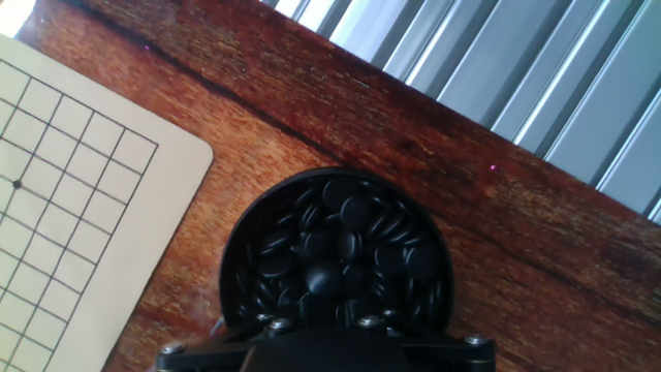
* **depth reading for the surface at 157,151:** 0.307 meters
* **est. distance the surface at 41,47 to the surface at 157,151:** 0.102 meters
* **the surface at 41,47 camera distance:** 0.307 meters
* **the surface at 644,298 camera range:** 0.305 meters
